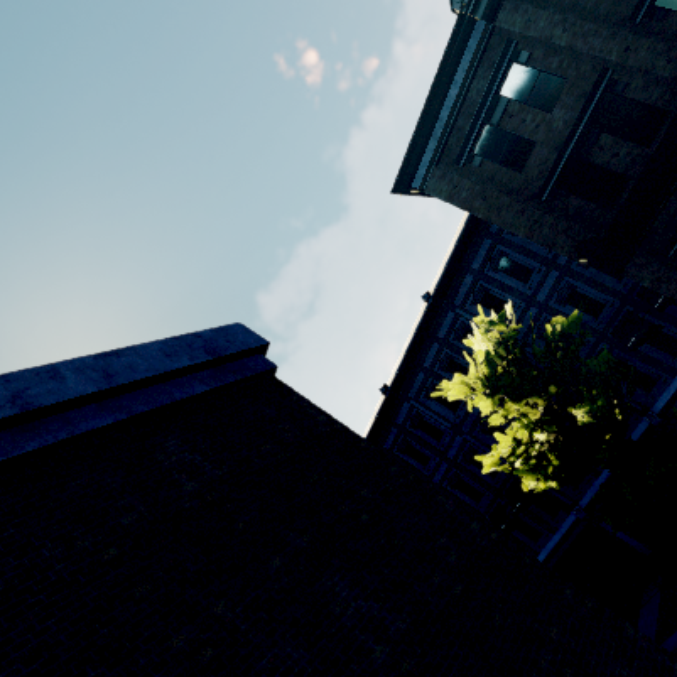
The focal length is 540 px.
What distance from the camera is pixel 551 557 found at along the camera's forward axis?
77.4 feet

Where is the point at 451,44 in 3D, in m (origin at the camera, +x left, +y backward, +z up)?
(-3.51, -18.23, 9.09)

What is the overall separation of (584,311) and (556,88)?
27.4 ft

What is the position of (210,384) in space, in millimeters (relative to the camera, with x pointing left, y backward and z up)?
(1611, -6660, -602)

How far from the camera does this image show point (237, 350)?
289 inches

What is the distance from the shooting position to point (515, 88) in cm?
1808

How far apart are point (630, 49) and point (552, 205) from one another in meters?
4.31

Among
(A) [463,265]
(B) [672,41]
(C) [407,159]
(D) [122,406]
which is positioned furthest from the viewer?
(A) [463,265]

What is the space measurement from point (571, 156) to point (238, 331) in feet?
45.8

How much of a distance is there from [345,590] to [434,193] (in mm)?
16915

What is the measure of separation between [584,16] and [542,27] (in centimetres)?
112

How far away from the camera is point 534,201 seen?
59.5 ft

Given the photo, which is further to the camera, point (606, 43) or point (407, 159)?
point (407, 159)

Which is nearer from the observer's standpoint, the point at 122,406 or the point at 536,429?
the point at 122,406

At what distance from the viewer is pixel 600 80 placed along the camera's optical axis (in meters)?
16.6

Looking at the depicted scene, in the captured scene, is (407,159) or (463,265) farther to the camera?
(463,265)

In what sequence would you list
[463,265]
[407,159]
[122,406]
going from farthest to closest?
[463,265], [407,159], [122,406]

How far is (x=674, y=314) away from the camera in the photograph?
20.2 meters

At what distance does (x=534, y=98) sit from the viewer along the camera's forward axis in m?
17.8

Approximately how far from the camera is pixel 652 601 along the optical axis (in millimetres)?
19617

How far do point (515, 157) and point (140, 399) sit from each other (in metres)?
16.1

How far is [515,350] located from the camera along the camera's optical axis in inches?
705

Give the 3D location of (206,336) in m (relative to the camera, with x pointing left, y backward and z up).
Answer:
(1.82, -7.38, -0.02)
